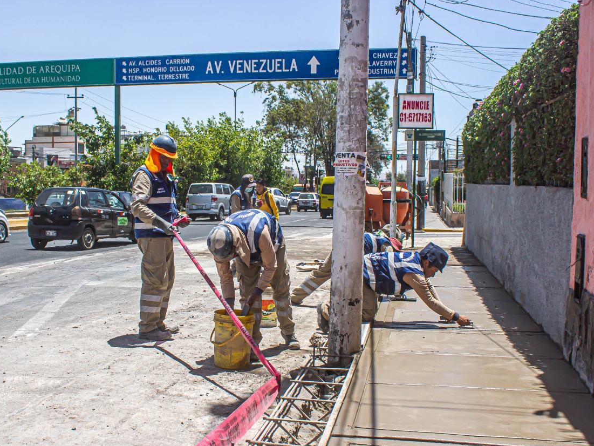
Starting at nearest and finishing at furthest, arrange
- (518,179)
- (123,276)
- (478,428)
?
(478,428) → (518,179) → (123,276)

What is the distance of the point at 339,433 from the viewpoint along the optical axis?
367cm

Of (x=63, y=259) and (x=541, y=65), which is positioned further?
(x=63, y=259)

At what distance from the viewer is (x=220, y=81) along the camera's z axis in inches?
819

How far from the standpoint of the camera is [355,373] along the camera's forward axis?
4.84 metres

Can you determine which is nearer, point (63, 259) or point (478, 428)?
point (478, 428)

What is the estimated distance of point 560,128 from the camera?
5.86m

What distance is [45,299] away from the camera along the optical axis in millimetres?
8268

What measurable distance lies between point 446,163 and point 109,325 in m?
41.3

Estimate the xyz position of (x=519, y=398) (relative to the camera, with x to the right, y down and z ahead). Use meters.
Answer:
(1.46, 1.15, 4.26)

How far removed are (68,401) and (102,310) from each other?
3361 millimetres

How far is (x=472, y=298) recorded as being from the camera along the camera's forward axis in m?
8.22

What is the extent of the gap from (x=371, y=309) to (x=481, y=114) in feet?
21.3

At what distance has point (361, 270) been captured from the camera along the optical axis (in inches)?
210

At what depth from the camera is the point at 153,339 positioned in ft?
20.6

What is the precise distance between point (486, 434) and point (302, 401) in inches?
58.5

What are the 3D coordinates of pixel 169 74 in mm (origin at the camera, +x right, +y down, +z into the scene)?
(-4257, -4942, 21161)

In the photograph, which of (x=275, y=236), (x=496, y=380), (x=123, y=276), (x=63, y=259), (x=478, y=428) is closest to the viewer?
(x=478, y=428)

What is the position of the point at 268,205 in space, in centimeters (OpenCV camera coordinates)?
(-45, -27, 994)

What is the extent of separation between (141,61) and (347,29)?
17.4 meters

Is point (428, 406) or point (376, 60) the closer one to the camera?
point (428, 406)

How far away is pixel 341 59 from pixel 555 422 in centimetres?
317

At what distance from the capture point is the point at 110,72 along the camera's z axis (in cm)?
2161
